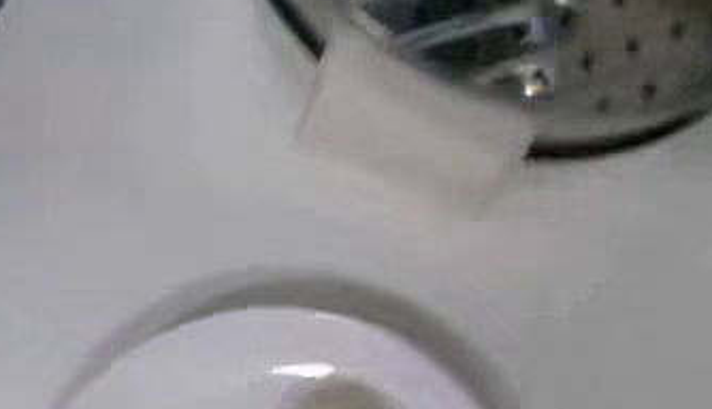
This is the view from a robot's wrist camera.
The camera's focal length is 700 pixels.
### 900 mm — is the point at x=259, y=37 closer than that to the camera? Write 1 for yes and 0 for no.
1

### What depth does the camera see the point at x=502, y=275 at?
Depth: 437 mm.

### quick q: the point at x=455, y=350 under 730 mm from the cam? Write 1 for yes and 0 for no.
1

